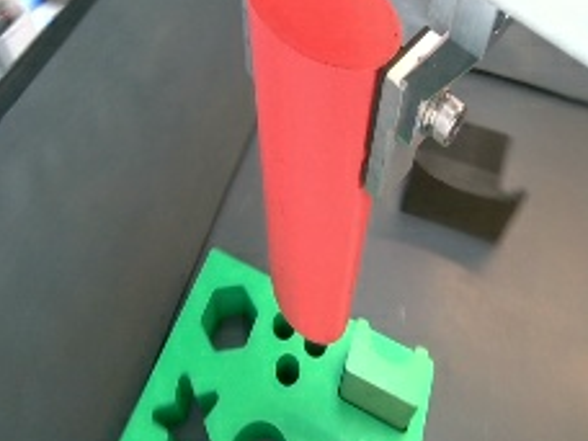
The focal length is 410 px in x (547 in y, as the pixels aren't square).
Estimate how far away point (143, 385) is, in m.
0.39
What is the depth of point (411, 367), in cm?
30.9
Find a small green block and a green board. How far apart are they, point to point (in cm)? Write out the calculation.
Small green block: at (380, 375), depth ~ 30.6 cm
Green board: at (279, 388), depth ~ 35.0 cm
Offset across the image ~ 8.2 cm
Depth offset = 35.0 - 30.6 = 4.4 cm
Total distance = sqrt(offset across the image**2 + depth offset**2) = sqrt(8.2**2 + 4.4**2) = 9.3 cm
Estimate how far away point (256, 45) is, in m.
0.13
